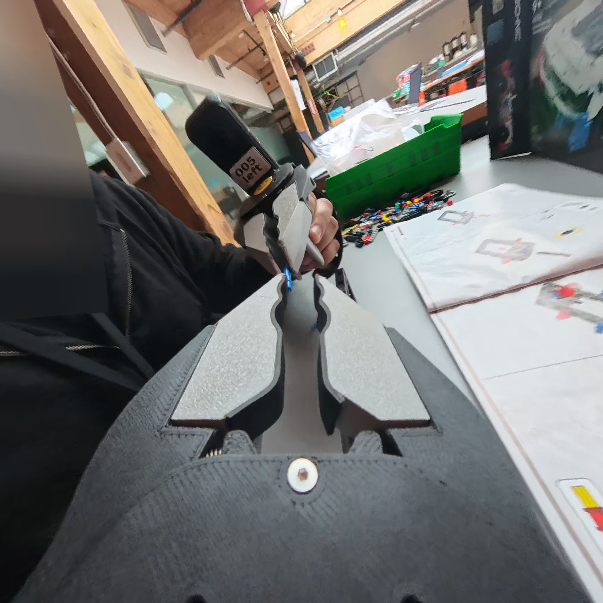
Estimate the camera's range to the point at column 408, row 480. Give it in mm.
Estimated at 49 millimetres.
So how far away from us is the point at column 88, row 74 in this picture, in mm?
The depth is 756 millimetres.
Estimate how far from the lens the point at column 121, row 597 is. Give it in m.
Roughly 0.036 metres.
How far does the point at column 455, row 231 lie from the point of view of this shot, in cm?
The point at column 455, row 231 sits about 35.6 centimetres away.
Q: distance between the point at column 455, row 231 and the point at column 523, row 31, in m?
About 0.330 metres apart.
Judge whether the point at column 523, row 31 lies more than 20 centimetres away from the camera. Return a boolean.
True
